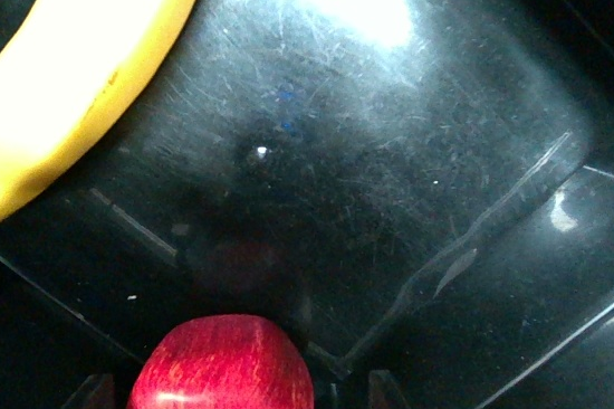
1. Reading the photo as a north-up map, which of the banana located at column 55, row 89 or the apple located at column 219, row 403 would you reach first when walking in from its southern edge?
the apple
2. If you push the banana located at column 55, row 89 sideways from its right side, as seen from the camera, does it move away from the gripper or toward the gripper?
away from the gripper
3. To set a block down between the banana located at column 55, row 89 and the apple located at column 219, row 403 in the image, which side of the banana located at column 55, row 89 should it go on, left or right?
right
